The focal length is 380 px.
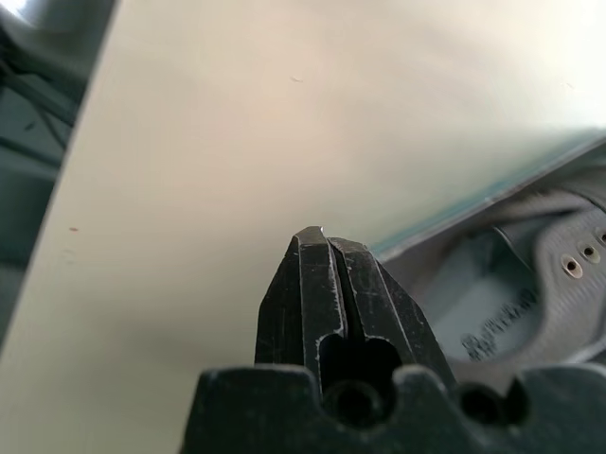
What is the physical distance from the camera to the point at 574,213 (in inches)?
5.68

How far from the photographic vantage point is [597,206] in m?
0.143

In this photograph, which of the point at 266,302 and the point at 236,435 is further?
the point at 266,302

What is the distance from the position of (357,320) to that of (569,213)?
0.128 metres

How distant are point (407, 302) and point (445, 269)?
3.69 inches

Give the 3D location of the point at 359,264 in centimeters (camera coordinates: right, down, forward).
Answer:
(1.3, 0.8, 7.6)

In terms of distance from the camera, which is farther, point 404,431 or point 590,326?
point 590,326

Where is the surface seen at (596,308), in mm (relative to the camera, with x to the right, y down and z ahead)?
(103, 28, 127)

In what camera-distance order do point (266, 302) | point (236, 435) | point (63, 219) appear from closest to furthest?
1. point (236, 435)
2. point (266, 302)
3. point (63, 219)

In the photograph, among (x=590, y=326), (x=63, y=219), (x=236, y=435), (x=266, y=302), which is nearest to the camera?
(x=236, y=435)

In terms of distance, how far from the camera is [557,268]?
0.434 feet

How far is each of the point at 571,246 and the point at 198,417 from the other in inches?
5.73

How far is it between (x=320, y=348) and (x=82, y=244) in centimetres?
14.9

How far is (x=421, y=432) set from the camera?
4.8 centimetres

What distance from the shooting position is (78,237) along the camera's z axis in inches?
6.62

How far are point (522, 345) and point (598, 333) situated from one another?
28 millimetres

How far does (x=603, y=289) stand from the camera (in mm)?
130

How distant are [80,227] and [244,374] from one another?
0.151m

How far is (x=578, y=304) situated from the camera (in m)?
0.127

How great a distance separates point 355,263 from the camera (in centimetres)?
7.6

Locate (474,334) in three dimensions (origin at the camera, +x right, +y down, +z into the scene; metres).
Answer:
(0.065, 0.039, 0.136)

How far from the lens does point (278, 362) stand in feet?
0.192

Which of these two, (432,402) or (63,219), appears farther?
(63,219)
